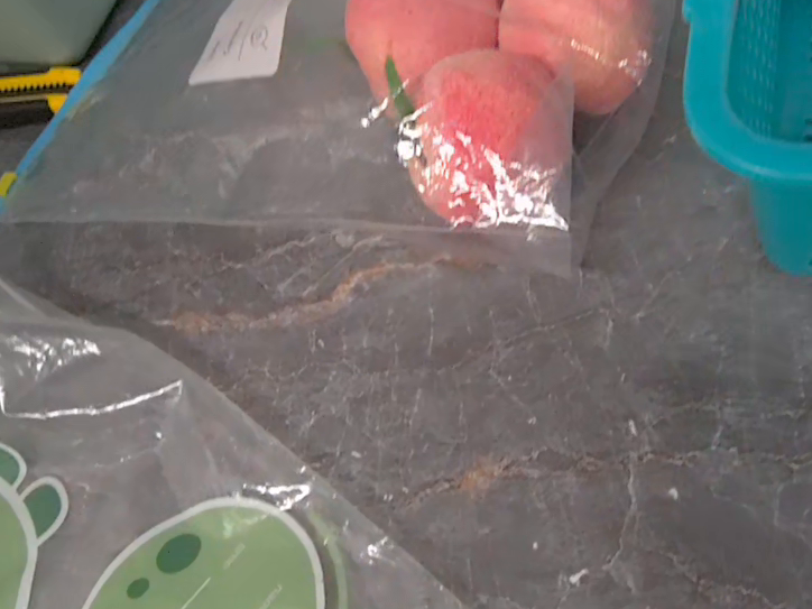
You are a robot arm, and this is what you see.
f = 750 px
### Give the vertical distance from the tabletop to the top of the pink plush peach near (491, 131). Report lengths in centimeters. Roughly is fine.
roughly 7 cm

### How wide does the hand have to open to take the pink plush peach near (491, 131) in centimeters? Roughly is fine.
roughly 7 cm

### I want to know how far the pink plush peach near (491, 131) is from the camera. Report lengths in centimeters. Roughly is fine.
roughly 30 cm

